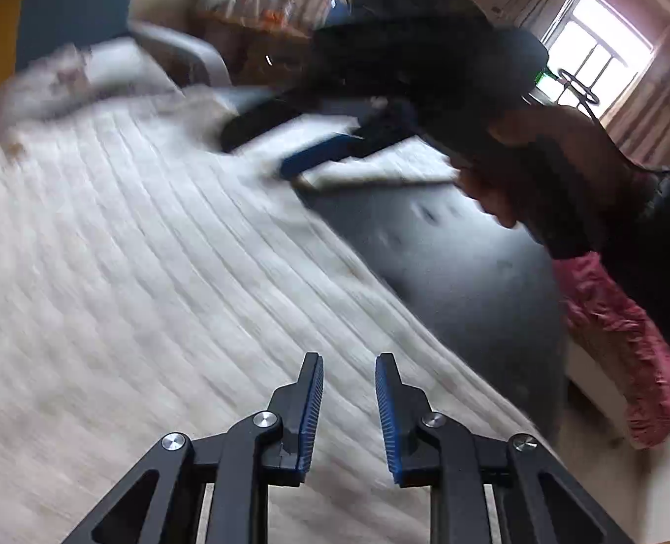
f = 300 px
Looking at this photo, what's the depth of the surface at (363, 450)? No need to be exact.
About 14 centimeters
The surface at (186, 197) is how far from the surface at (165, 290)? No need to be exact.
About 8 centimeters
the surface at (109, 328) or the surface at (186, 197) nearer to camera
The surface at (109, 328)
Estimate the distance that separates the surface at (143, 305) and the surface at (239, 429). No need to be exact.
About 10 centimeters
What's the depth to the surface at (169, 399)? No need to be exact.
About 12 centimeters
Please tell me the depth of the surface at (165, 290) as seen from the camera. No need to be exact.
About 15 centimeters
